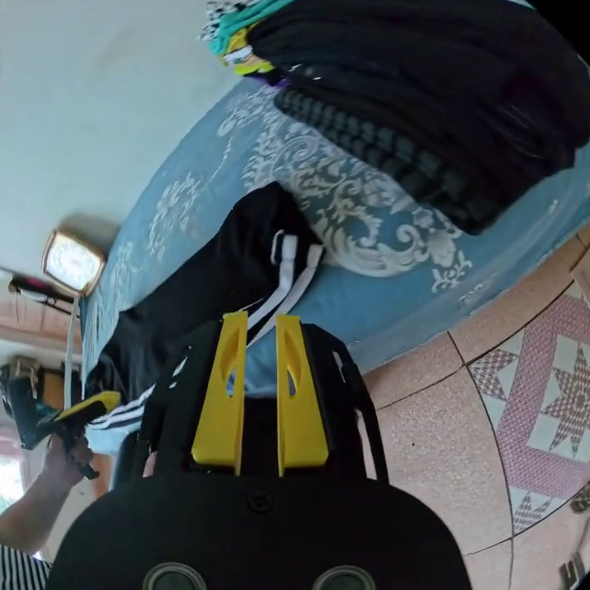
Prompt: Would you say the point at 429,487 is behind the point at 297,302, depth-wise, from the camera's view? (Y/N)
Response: Y

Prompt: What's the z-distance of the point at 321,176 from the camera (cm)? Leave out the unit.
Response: 33.3

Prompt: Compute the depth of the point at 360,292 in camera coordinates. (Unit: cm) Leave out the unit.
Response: 26.6

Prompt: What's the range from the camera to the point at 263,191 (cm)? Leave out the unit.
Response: 33.9

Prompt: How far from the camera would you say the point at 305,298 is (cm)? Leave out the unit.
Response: 28.7

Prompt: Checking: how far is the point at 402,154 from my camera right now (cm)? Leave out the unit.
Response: 20.2

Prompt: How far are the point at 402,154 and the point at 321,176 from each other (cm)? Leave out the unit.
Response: 15.2

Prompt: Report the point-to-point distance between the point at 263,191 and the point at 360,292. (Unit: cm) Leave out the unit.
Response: 21.1

